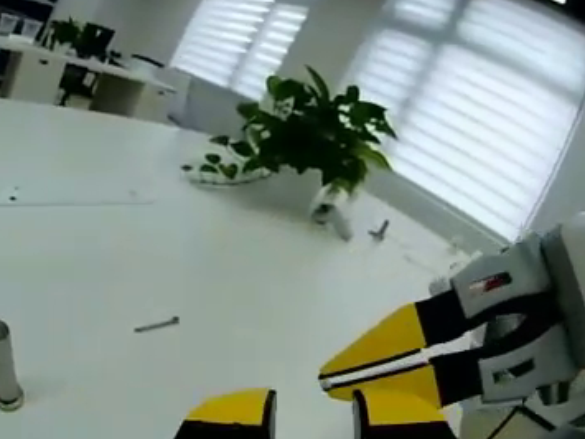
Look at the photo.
depth reading for the spot at pixel <429, 136> (m): 2.32
true distance the spot at pixel <533, 287> to the spot at pixel <480, 111> (m): 2.46
the spot at pixel <533, 287> z-depth (m): 0.14
camera-to-spot at pixel <572, 124> distance (m): 1.78
which farther the spot at pixel <480, 111> or the spot at pixel <193, 281>: spot at pixel <480, 111>
camera range to the spot at pixel <488, 174> (m): 2.12
range to the spot at pixel <236, 2> (m): 3.36
